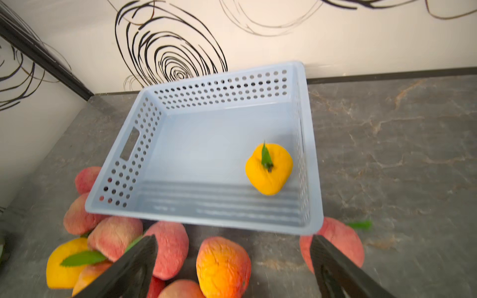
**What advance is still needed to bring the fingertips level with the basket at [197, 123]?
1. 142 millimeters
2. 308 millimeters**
2

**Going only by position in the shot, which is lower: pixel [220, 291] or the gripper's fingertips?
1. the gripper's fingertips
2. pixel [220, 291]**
2

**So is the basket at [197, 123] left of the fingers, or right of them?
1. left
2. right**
1

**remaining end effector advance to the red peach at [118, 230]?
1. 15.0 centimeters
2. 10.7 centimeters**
2

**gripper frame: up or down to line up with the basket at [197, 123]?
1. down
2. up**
1

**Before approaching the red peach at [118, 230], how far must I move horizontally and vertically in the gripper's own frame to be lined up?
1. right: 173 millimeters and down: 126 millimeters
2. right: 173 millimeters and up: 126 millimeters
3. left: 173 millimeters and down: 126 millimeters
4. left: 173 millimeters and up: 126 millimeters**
3

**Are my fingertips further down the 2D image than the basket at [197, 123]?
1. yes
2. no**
1

